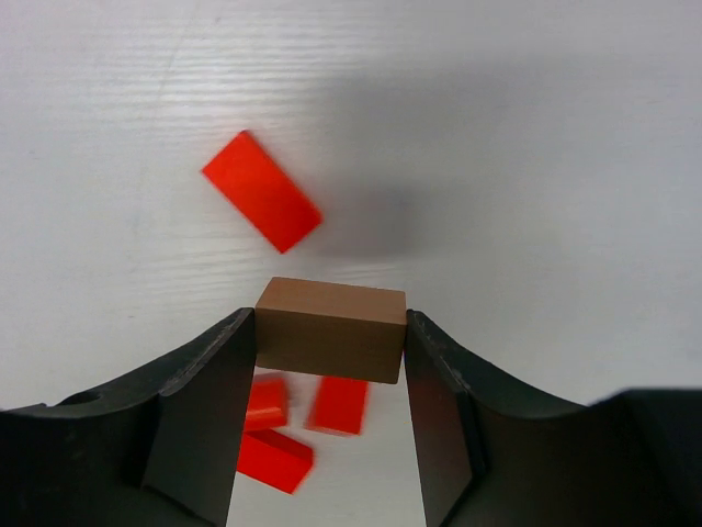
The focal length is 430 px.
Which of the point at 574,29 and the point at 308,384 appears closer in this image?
the point at 574,29

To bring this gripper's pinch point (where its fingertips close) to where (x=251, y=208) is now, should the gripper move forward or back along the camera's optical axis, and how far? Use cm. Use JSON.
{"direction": "forward", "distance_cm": 3.4}

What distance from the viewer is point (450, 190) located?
0.643ft

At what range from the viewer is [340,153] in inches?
7.39

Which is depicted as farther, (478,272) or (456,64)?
(478,272)

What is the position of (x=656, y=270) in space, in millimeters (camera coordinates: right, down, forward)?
(158, 0, 215)

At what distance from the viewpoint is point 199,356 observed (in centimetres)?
9.8

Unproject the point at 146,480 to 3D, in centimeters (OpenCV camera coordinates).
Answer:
(-3.1, 3.3, 6.6)

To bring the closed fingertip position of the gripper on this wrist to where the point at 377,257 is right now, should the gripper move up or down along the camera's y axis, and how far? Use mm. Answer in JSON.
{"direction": "up", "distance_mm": 23}

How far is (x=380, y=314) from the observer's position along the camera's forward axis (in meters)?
0.139

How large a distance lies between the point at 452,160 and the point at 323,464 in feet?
0.603

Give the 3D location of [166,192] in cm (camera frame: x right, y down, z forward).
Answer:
(-8.0, -3.4, 19.0)

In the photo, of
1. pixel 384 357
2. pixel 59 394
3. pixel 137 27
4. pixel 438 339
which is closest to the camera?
pixel 438 339

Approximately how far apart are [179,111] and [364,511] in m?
0.247

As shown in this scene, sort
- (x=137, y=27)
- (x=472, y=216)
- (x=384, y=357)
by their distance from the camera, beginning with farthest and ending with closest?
(x=472, y=216), (x=137, y=27), (x=384, y=357)

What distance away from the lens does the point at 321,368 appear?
0.470 ft

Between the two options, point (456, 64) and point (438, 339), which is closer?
point (438, 339)

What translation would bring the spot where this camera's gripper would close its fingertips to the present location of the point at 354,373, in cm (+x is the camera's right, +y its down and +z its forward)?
(0.8, 1.8, -0.6)

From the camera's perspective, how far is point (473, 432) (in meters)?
0.067

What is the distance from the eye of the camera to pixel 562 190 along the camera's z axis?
198 mm

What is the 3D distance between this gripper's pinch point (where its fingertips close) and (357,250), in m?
0.062

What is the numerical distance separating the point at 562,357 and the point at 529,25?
0.164 metres

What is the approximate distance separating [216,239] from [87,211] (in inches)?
2.30

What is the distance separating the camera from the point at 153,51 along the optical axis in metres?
0.170

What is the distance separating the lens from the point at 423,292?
0.701 feet

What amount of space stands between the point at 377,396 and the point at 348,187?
0.116 m

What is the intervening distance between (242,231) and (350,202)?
2.02 inches
